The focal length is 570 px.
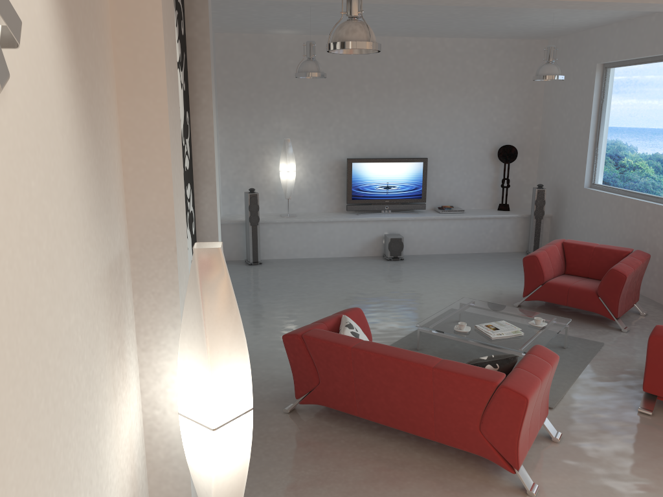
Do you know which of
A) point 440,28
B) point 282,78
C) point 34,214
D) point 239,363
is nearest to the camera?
point 34,214

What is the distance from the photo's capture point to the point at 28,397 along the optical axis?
136 centimetres

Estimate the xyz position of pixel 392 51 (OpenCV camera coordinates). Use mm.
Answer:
(995, -3206, 9337)

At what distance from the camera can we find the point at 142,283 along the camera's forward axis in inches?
99.1

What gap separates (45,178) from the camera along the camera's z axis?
151 centimetres

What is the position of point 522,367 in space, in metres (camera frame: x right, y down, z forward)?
(1.23, 0.76, 3.68)

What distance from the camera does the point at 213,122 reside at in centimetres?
509

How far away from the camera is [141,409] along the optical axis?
264 cm

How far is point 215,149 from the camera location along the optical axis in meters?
5.23

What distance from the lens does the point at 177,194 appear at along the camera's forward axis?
2589 millimetres

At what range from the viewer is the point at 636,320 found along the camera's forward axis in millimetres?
6540

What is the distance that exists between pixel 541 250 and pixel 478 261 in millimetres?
2253

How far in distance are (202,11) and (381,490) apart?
4.01m

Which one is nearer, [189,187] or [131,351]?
[131,351]

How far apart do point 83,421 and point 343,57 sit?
27.5 feet

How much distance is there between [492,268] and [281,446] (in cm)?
557

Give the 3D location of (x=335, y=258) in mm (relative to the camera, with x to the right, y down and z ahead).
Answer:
(58, 163, 9303)

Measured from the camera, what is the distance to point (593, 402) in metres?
4.68

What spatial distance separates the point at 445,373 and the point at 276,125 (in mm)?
6628

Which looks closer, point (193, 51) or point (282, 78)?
point (193, 51)

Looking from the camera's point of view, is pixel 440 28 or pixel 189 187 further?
pixel 440 28

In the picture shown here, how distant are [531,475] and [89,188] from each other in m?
3.25

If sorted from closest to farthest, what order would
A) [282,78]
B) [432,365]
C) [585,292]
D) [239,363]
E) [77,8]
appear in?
[77,8]
[239,363]
[432,365]
[585,292]
[282,78]
